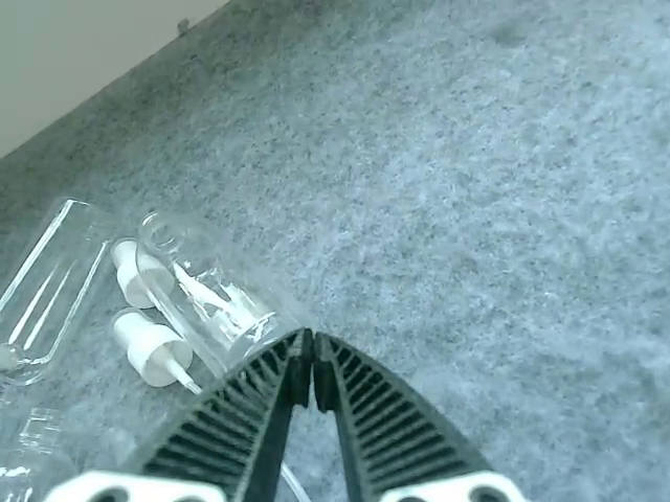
The z-distance from the camera to the point at (605, 53) is 21.0 centimeters.
The point at (334, 70) lies at roughly 28.0 centimeters from the camera.
Seen from the camera, of the point at (246, 380) and the point at (541, 427) the further one is the point at (541, 427).
The point at (195, 281) has a depth from the camera of 23.7 centimeters.
The vector from the point at (83, 23) to the point at (195, 281) has a length of 24.8 centimeters.
From the viewpoint of this photo, the point at (371, 425) is 9.1 centimeters away.
Looking through the camera, the point at (83, 23) is about 35.0 centimeters away.
The direct distance between the point at (246, 380) and the point at (541, 427) works out to 9.7 centimeters.
